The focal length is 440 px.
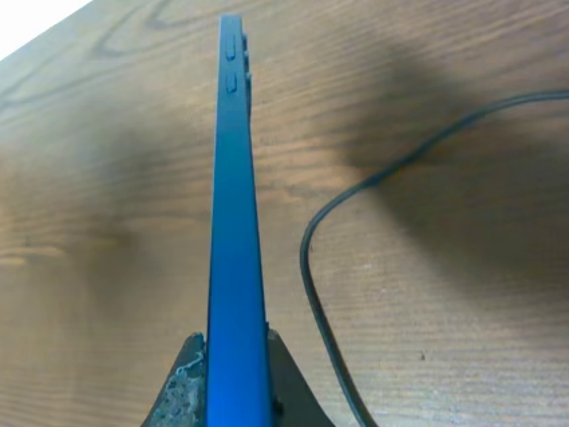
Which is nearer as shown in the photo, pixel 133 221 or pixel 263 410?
pixel 263 410

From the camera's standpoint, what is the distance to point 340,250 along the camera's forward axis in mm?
281

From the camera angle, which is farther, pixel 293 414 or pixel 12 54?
pixel 12 54

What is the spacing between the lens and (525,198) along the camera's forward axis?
9.74 inches

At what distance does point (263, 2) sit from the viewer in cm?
38.4

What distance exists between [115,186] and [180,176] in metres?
0.079

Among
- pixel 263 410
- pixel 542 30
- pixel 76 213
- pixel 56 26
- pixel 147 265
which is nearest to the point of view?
pixel 263 410

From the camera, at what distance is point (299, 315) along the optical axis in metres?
0.279

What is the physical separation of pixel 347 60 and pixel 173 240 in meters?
0.190

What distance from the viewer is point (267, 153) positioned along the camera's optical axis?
0.330 m

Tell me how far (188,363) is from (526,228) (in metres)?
0.217

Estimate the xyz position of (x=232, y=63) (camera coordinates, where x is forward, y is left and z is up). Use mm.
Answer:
(124, 15, 43)

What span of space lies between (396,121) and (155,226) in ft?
0.669

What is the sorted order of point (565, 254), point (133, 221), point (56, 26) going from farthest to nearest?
point (56, 26) → point (133, 221) → point (565, 254)

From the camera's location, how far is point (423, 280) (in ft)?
0.837

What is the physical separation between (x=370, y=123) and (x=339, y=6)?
111 millimetres

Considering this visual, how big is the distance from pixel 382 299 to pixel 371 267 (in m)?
0.020

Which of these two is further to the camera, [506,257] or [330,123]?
[330,123]

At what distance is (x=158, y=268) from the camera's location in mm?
341

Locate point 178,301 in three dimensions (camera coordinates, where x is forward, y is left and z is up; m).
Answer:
(0.322, 0.081, -0.067)

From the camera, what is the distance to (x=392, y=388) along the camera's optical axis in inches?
9.60

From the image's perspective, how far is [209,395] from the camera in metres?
0.064

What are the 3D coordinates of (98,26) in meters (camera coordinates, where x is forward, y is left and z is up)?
(0.501, 0.227, 0.229)
